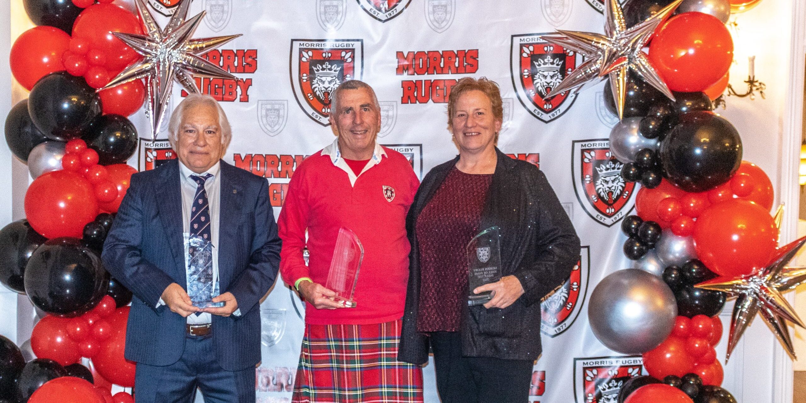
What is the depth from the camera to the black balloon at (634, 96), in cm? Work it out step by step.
Edge pixels: (603, 99), (670, 99)
Physical span parallel to the image plane ≈ 30.8 cm
Apparent span = 670 - 603 = 67 px
Focal length ≈ 620 px
Distance from the camera = focal length · physical span / apparent span = 620 · 30.8 / 67 = 285.0 cm
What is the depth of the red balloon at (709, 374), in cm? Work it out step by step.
Edge pixels: (692, 372), (723, 372)
Physical span parallel to the image plane ≈ 14.2 cm
Apparent span = 723 - 692 = 31 px
Distance from the camera = focal length · physical span / apparent span = 620 · 14.2 / 31 = 284.0 cm
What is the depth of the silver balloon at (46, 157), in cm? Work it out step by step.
Edge pixels: (65, 142), (33, 179)
Physical span parallel to the image plane ≈ 22.9 cm
Apparent span = √((65 - 33)² + (179 - 142)²) = 49 px
Distance from the camera = focal length · physical span / apparent span = 620 · 22.9 / 49 = 289.8 cm
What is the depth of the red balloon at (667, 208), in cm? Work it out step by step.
Edge pixels: (669, 197), (669, 222)
Physical span parallel to the image plane ≈ 11.4 cm
Apparent span = 222 - 197 = 25 px
Distance from the camera = focal length · physical span / apparent span = 620 · 11.4 / 25 = 282.7 cm
